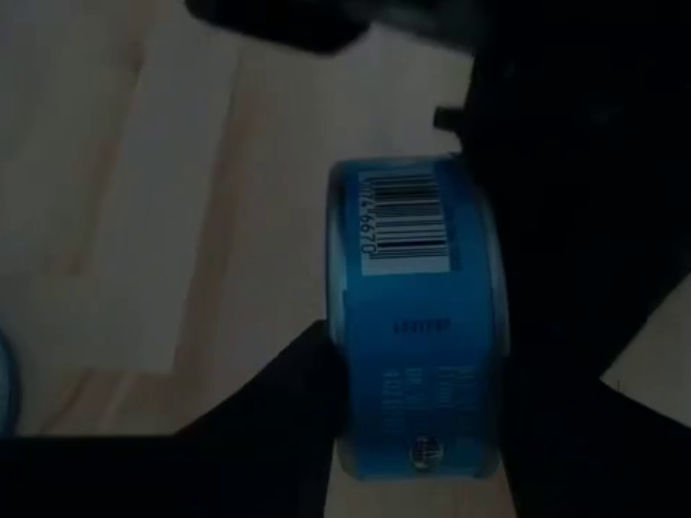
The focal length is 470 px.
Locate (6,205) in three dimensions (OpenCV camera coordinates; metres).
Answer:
(-0.151, -0.024, 0.211)

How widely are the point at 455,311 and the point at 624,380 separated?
0.373 ft

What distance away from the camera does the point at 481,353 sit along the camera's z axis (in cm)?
8.7

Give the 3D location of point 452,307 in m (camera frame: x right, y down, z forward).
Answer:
(0.020, 0.009, 0.087)

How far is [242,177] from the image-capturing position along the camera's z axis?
202 millimetres

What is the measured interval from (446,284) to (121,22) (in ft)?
0.77

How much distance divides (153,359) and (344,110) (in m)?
0.13

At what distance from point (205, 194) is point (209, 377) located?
0.08m

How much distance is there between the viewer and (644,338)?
0.542 feet

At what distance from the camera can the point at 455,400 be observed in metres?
0.09

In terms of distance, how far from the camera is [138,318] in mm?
188

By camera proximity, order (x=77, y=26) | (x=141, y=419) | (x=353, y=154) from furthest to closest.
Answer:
(x=77, y=26) > (x=353, y=154) > (x=141, y=419)

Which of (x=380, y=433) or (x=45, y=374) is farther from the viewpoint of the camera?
(x=45, y=374)

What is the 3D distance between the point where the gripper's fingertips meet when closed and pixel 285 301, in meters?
0.08

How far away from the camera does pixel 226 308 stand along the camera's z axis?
0.608 feet

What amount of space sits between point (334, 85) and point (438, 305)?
0.15m

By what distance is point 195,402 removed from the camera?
0.17 metres

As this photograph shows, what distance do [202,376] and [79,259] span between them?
7.5 cm

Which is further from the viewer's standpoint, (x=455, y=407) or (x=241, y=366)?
(x=241, y=366)

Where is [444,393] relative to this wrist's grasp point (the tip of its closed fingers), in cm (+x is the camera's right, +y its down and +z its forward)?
(0.5, 0.6, -2.0)

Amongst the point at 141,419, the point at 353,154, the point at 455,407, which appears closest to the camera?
the point at 455,407

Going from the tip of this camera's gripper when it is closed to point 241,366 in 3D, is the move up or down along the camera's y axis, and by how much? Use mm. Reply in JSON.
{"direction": "down", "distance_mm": 21}

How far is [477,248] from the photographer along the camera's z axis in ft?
0.30

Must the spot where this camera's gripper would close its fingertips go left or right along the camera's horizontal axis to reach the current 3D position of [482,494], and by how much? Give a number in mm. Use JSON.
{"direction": "right", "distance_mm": 33}

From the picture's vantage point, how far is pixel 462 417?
0.09m

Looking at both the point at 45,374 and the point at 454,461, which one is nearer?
the point at 454,461

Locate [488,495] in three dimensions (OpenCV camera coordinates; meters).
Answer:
(0.049, 0.080, 0.156)
